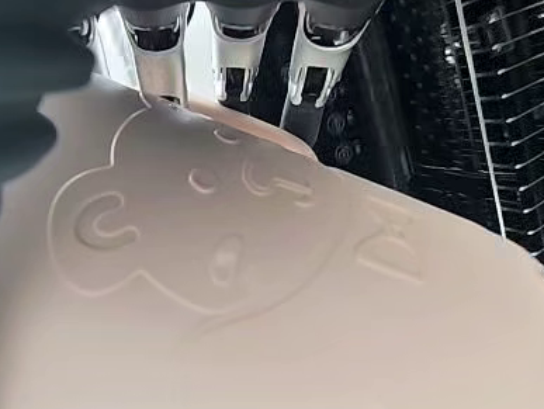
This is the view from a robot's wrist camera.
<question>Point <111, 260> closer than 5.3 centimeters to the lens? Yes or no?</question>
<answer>No.</answer>
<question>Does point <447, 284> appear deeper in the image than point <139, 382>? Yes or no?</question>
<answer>Yes.</answer>
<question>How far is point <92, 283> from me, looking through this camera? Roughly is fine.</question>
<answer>9 centimeters.</answer>
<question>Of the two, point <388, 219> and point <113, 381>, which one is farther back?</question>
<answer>Point <388, 219>.</answer>
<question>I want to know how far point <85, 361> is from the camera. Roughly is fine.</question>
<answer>8 centimeters.</answer>
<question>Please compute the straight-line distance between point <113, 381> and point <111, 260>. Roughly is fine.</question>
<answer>2 centimeters.</answer>
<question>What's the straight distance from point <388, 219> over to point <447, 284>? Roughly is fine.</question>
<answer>2 centimeters.</answer>
